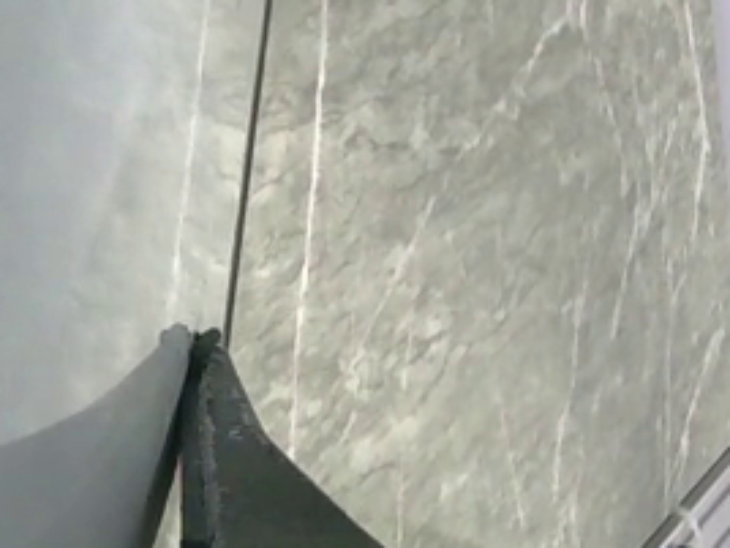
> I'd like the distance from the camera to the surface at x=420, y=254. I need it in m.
0.485 m
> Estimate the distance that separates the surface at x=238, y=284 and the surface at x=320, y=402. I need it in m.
0.070 m
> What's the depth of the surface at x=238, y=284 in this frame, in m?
0.392 m
